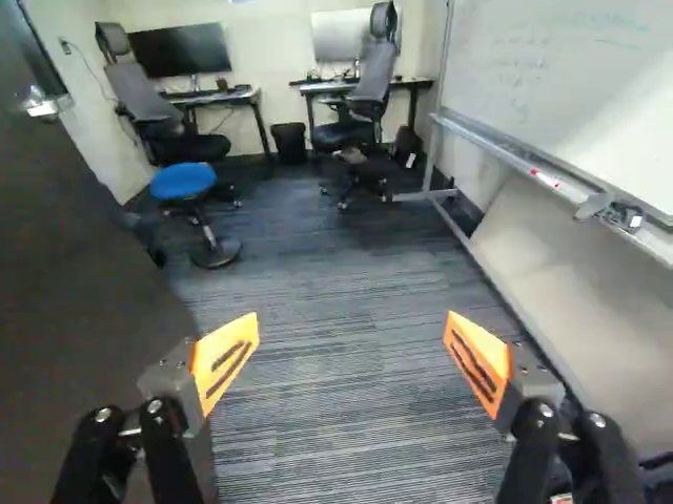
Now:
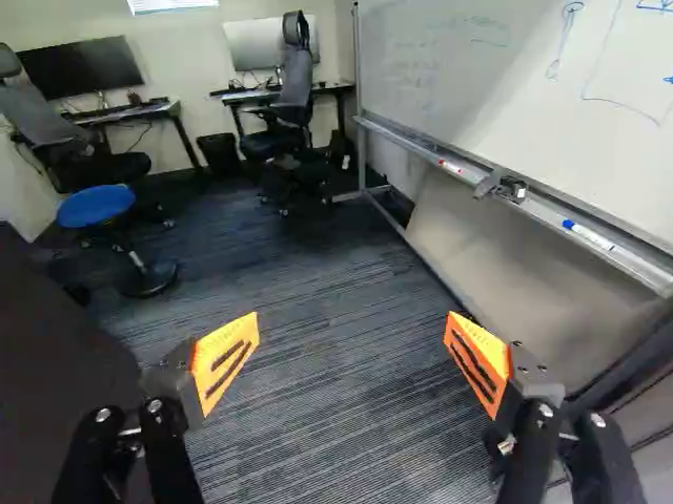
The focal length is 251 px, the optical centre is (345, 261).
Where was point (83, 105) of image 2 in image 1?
[178, 86]
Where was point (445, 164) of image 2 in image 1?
[538, 175]
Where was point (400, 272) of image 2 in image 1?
[457, 284]
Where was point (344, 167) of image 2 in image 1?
[408, 165]
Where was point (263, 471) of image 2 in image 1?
[297, 458]
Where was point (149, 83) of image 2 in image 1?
[236, 70]
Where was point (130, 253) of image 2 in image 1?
[204, 227]
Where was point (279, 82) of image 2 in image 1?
[356, 74]
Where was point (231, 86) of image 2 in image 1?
[309, 77]
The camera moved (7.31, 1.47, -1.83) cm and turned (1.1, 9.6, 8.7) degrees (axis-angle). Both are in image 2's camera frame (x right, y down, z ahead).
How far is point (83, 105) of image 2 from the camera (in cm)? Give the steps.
Match in image 1: (178, 86)
Lens distortion: too large to triangulate
Depth by eye ≈ 219.2 cm
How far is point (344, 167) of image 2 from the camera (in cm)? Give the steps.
Match in image 1: (408, 165)
Lens distortion: small
With the camera's turn undone = (408, 165) rotated by (-1.1, -9.6, -8.7) degrees = (350, 168)
Shift in x = 350 - 344 = 6 px, too small to triangulate
Depth by eye ≈ 267.1 cm
